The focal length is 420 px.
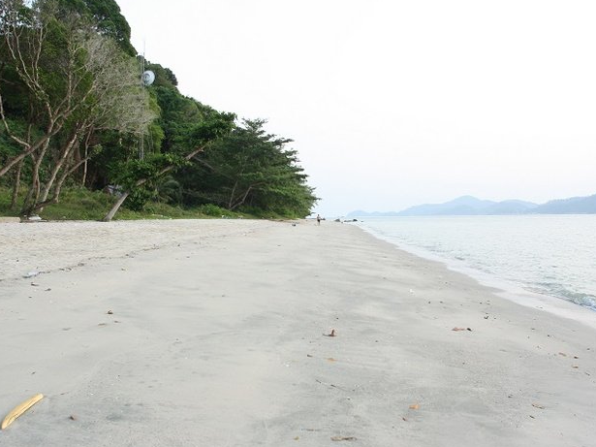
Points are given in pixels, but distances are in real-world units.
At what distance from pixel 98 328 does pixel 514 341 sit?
13.3 ft

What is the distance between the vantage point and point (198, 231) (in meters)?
15.8

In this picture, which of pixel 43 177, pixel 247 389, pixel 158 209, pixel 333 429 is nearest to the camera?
pixel 333 429

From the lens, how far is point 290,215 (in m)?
44.0

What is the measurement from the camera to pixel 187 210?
29.8m

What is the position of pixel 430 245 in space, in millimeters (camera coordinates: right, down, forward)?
(7553, 1265, 23336)

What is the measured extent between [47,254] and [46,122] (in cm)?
1515

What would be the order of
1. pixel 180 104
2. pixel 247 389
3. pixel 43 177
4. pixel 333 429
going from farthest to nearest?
pixel 180 104 → pixel 43 177 → pixel 247 389 → pixel 333 429

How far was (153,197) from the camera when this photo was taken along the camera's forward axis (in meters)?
26.0

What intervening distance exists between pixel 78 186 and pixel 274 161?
1721 centimetres

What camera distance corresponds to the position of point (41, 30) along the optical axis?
48.5ft

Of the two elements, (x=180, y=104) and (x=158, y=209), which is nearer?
(x=158, y=209)

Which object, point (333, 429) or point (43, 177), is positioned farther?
point (43, 177)

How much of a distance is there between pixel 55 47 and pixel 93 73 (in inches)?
67.2

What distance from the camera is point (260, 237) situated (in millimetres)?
16260

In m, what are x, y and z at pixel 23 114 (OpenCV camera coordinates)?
(-12.77, -5.07, 20.60)

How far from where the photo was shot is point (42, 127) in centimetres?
2112

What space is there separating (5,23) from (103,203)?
26.6 ft

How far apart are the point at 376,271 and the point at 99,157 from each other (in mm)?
21540

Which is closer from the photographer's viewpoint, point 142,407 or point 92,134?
point 142,407

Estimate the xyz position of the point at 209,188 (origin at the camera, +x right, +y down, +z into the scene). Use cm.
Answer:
(-769, -307, 3758)

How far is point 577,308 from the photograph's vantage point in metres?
7.11

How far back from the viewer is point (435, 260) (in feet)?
47.0
